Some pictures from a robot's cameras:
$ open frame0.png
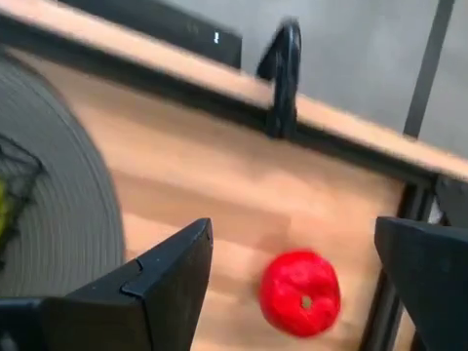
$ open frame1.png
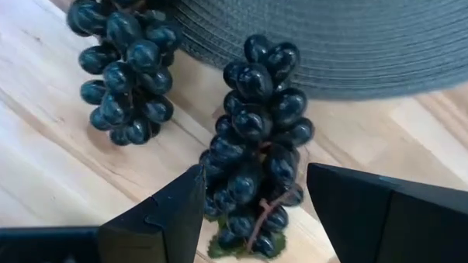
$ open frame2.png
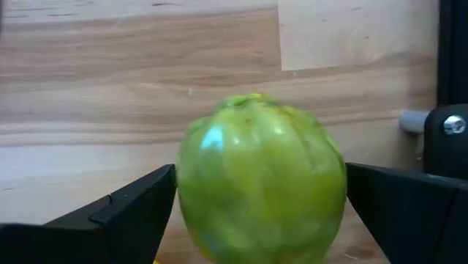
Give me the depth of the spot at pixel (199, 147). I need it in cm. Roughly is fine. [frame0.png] Depth: 28cm.
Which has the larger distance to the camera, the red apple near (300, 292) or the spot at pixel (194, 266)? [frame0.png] The red apple near (300, 292), by depth.
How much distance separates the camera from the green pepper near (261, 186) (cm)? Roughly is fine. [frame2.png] That's 8cm.
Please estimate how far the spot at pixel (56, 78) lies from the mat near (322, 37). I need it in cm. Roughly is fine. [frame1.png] Around 20cm.
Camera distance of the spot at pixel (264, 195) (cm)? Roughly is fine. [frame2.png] 8cm or so.
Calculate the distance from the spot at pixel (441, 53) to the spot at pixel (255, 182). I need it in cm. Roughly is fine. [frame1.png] Best guess: 14cm.
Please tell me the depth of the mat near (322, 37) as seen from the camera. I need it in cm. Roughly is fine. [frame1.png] 16cm.
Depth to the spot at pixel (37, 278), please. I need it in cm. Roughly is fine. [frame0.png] Approximately 26cm.
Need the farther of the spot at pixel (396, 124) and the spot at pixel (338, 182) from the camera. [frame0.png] The spot at pixel (396, 124) is more distant.
